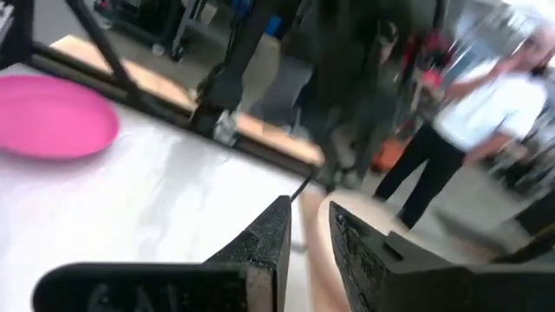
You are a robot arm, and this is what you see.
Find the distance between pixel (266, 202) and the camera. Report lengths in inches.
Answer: about 23.7 in
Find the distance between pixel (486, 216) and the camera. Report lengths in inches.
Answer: about 156.2 in
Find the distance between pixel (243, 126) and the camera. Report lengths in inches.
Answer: about 29.3 in
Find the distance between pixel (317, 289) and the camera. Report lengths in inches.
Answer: about 12.8 in
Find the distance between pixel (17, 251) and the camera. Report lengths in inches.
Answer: about 12.6 in
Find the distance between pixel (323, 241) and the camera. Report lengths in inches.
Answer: about 14.0 in
